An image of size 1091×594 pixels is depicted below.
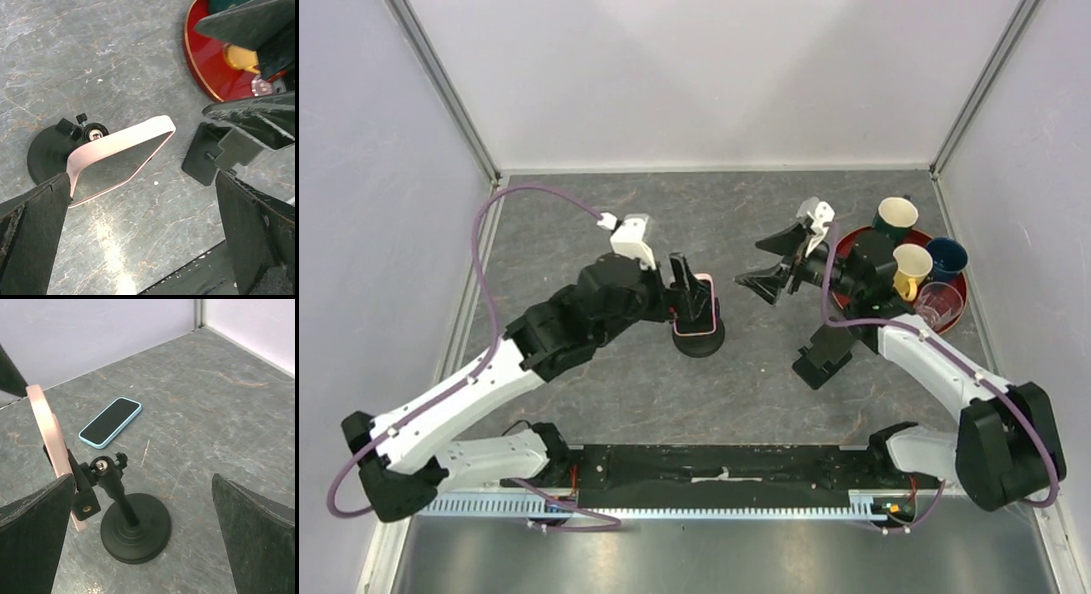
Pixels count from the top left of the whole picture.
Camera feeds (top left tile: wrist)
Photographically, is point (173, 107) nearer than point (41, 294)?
No

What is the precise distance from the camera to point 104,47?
0.465 metres

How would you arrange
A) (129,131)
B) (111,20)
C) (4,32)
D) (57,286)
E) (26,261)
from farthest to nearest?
(111,20) > (4,32) > (57,286) > (129,131) > (26,261)

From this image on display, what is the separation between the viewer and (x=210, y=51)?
57.4cm

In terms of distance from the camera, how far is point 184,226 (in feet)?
1.519

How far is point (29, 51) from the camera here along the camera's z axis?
0.407 m

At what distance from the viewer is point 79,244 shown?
0.382 m

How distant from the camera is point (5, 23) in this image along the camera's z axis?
0.399 m

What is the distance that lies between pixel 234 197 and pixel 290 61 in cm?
17.7

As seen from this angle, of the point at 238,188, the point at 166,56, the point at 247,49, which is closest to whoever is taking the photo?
the point at 238,188

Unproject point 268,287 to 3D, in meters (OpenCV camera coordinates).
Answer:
(0.041, 0.047, 0.087)

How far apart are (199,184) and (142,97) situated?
196mm

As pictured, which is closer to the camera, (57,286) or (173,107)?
(57,286)

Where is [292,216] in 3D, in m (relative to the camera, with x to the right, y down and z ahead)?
(0.048, 0.023, 0.085)

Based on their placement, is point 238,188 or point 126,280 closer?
point 238,188

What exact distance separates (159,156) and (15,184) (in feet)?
0.776

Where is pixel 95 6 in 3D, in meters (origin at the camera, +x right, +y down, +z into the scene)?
(-0.096, -0.261, 0.474)

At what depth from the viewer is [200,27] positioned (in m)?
0.241

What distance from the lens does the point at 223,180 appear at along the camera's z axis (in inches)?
5.41

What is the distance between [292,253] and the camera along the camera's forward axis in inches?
2.89

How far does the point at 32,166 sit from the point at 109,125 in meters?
0.139

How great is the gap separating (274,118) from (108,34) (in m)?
0.371

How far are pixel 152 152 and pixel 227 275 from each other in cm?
38.5
